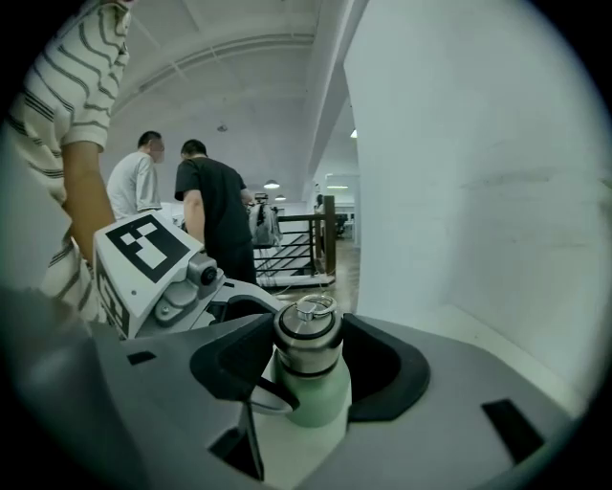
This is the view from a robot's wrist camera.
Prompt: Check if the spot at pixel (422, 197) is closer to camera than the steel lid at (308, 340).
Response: No

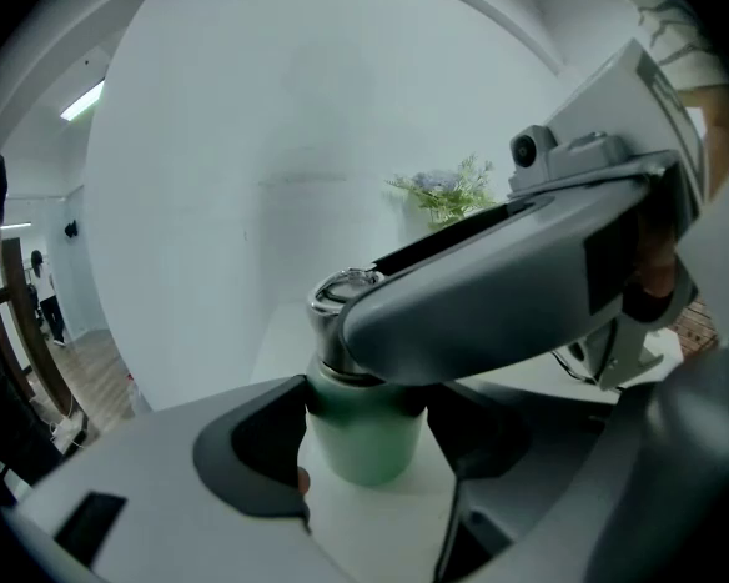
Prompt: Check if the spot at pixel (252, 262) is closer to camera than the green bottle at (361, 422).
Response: No

